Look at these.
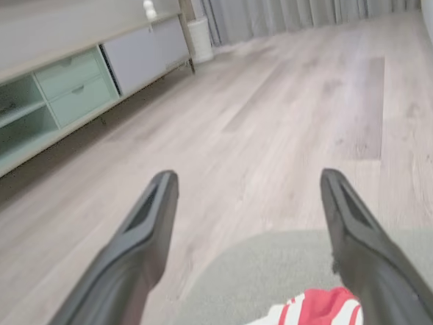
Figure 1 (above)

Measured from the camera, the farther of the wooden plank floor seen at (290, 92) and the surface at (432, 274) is the wooden plank floor seen at (290, 92).
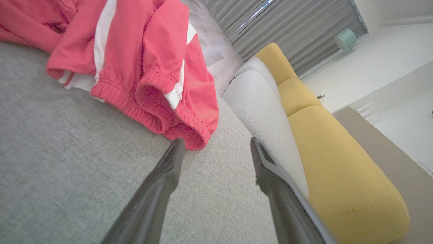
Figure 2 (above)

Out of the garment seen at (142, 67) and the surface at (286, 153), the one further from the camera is the surface at (286, 153).
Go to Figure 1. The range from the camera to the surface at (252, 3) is 3.52 m.
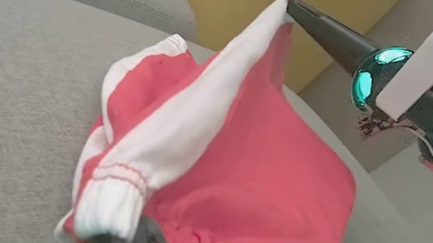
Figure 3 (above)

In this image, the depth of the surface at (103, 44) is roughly 0.30 m.
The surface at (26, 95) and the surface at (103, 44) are 0.12 m apart.
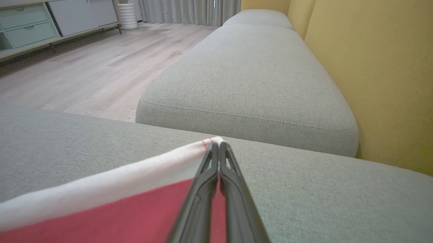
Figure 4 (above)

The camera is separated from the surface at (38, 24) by 1.46 m.
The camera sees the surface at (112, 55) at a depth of 1.71 m.
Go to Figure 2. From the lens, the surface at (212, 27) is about 2.64 m away.
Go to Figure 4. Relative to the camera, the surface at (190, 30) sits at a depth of 2.68 m.
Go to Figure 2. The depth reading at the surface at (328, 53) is 3.13 m.
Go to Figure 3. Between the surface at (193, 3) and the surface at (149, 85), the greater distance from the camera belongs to the surface at (193, 3).
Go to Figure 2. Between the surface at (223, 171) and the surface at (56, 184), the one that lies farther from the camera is the surface at (223, 171).
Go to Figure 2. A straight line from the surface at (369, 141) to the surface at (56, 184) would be 1.70 m long.
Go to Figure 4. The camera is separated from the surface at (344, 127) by 0.35 m.
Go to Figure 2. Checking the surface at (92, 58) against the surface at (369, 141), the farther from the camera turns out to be the surface at (369, 141).
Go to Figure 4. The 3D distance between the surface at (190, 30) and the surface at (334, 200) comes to 3.12 m.
